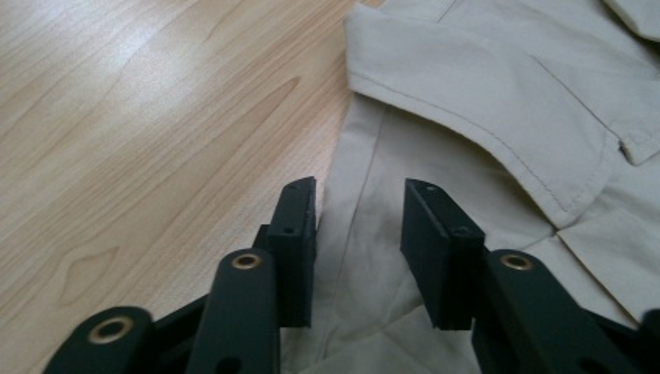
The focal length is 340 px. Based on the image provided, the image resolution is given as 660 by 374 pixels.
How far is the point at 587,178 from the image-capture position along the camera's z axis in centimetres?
10.6

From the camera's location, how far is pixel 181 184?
0.116 metres

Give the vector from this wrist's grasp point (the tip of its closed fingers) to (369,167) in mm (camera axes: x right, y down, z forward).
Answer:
(4, -14, 4)

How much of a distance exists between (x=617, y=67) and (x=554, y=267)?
0.322 ft

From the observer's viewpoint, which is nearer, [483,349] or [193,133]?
[483,349]

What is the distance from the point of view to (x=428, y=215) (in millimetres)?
76

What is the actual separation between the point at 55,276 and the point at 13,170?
0.151ft

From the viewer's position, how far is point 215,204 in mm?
113

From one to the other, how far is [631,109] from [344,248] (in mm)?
114

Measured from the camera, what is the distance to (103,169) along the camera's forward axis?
0.119m

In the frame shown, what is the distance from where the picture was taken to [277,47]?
146 millimetres

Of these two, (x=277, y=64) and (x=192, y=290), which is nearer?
(x=192, y=290)

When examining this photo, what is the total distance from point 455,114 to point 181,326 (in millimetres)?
93

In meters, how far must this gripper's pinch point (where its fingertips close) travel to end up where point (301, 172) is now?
0.024

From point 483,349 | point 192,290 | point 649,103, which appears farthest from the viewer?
point 649,103

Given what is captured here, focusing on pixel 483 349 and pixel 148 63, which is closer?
pixel 483 349

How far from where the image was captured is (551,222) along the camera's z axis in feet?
0.345

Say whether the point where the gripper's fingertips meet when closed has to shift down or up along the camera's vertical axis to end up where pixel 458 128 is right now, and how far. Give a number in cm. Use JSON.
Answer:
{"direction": "up", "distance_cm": 2.5}

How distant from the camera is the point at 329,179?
0.384ft

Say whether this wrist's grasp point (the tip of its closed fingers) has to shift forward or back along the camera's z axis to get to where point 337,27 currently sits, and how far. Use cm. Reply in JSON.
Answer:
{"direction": "forward", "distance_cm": 3.8}

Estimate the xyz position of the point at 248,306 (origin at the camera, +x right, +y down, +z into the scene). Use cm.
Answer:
(-1.4, 2.0, 5.7)

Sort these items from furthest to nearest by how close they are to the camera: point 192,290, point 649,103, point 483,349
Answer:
1. point 649,103
2. point 192,290
3. point 483,349

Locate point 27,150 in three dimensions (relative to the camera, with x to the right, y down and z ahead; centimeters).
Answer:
(-11.0, -1.3, 12.2)

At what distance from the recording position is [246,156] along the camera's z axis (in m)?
0.121

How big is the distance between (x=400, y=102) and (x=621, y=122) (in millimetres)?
82

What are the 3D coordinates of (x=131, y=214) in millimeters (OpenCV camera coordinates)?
(-66, 9, 112)

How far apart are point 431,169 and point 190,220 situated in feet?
0.258
